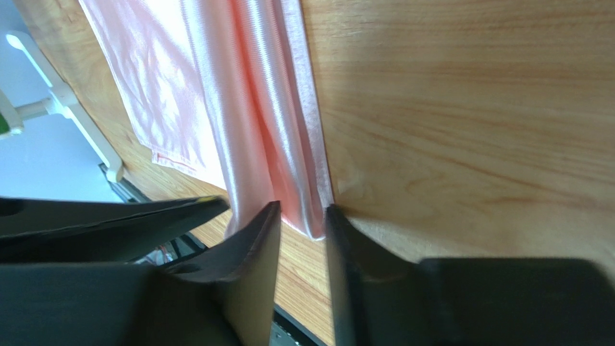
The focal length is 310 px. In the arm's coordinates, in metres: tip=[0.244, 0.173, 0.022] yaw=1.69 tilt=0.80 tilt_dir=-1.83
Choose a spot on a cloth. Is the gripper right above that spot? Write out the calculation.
Cloth: at (208, 58)
Going straight down, the gripper lands at: (309, 202)
Error right in the picture ≈ -0.055 m
Error up in the picture ≈ 0.062 m
Picture right, in the arm's axes = (cos(yaw), sin(yaw)) = (cos(1.69), sin(1.69)) = (-0.119, 0.993)
Picture up, in the arm's axes = (-sin(yaw), cos(yaw)) = (-0.993, -0.119)
Move = error right × picture right + error up × picture up = -0.055 × (-0.119, 0.993) + 0.062 × (-0.993, -0.119) = (-0.055, -0.062) m
Goal = tip + move = (0.244, 0.173) + (-0.055, -0.062) = (0.189, 0.111) m
Length of the move = √((-0.055)² + (-0.062)²) = 0.083 m
Lined up (within 0.02 m)? 0.083 ≥ 0.02, so no
